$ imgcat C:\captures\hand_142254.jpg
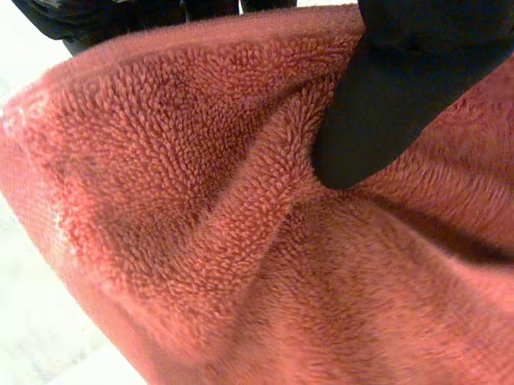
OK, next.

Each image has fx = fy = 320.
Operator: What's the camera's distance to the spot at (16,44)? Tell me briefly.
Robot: Close to 0.489 metres.
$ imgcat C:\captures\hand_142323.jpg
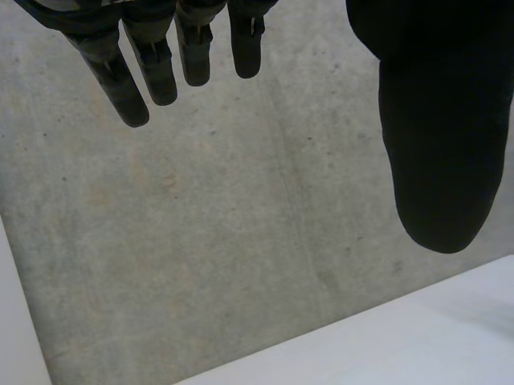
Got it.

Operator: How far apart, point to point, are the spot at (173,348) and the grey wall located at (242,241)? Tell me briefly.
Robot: The distance is about 0.265 metres.
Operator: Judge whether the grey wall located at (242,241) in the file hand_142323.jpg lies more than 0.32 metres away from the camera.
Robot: yep
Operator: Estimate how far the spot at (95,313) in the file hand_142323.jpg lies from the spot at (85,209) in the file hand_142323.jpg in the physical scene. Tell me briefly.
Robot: Roughly 0.210 metres.
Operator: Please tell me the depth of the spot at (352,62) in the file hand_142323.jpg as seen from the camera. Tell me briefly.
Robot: 0.745 metres from the camera.
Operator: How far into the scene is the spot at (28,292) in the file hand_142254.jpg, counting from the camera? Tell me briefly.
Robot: About 0.486 metres.
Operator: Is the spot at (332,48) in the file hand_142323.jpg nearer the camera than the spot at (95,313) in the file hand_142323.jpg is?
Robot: nope
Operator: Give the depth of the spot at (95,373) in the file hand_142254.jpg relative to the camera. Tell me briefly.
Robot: About 0.496 metres from the camera.
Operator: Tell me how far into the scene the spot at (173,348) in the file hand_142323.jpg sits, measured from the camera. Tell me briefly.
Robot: It's about 0.659 metres away.
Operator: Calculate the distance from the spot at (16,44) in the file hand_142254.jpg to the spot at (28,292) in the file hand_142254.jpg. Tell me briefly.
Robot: Roughly 0.388 metres.
